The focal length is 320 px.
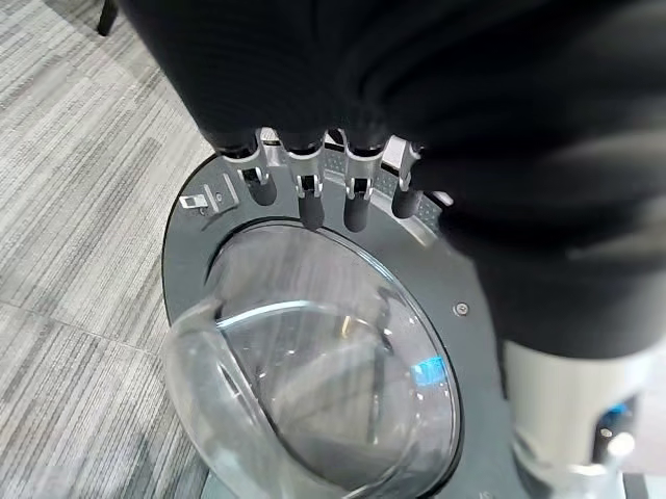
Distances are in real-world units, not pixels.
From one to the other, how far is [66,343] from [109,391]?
0.326 feet

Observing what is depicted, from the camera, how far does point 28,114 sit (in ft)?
1.599

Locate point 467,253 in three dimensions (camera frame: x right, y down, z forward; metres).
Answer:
(0.027, -0.003, 0.069)

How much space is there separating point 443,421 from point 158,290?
542 mm

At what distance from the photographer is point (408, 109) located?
6.2cm

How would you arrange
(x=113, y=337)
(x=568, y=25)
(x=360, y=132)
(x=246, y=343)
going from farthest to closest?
(x=113, y=337) → (x=246, y=343) → (x=360, y=132) → (x=568, y=25)

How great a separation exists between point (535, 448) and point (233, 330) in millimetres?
239

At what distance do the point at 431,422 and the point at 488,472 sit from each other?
5.3cm

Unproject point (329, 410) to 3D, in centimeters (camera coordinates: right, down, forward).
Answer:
(-1.0, 12.7, 28.9)

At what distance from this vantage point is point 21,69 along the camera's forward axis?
490 mm

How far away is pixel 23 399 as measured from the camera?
1.433 feet

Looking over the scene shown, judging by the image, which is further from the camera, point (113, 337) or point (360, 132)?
point (113, 337)

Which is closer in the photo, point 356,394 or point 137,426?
point 356,394

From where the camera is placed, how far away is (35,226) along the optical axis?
0.475 m

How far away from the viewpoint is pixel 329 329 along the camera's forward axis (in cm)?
26.3

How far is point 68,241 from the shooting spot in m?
0.503

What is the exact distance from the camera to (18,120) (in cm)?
47.6

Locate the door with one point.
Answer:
(312, 355)
